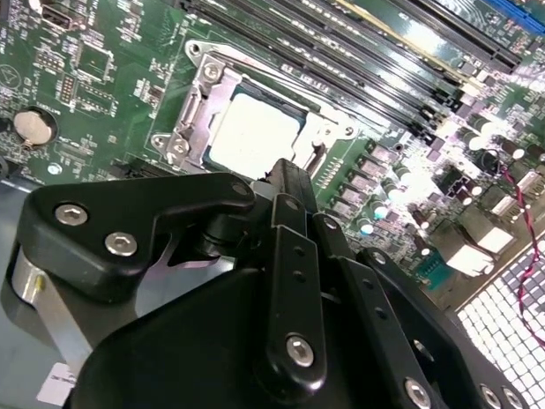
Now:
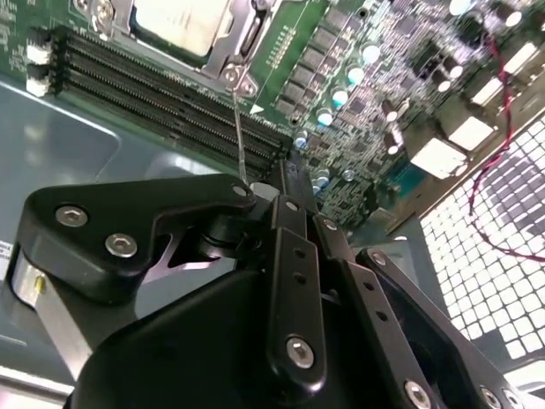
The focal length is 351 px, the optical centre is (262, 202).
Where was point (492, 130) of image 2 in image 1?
[511, 236]
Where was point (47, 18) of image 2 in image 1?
[122, 153]
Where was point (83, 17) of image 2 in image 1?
[157, 151]
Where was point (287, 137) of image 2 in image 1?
hidden
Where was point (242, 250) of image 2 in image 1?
on the gripper
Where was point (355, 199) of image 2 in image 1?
hidden
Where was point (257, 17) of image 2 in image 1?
[314, 152]
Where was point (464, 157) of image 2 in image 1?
[490, 258]
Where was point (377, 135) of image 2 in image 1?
[408, 238]
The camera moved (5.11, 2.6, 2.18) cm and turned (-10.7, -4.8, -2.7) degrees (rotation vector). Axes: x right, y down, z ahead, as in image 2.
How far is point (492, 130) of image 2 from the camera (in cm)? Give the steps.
Same point in image 1: (511, 236)
Lens distortion: small
Without the rotation = (511, 236) rotated by (10.7, 4.8, 2.7) degrees = (557, 183)
Disparity in x = 557 − 492 = 65 px
Pixels from centre = 557 − 262 = 295 px
Depth = (focal length × move right − pixels from centre × move ahead) / disparity = (351 × 5.11 − 295 × 2.18) / 65 = (1793.61 − 643.1) / 65 = 1150.51 / 65 = 17.7 cm
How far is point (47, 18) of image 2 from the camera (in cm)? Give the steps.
Same point in image 1: (122, 153)
Lens distortion: small
Without the rotation = (122, 153) rotated by (10.7, 4.8, 2.7) degrees = (154, 80)
Disparity in x = 154 − 47 = 107 px
Pixels from centre = 154 − 262 = -108 px
Depth = (focal length × move right − pixels from centre × move ahead) / disparity = (351 × 5.11 − (-108) × 2.18) / 107 = (1793.61 − (-235.44)) / 107 = 2029.05 / 107 = 19.0 cm
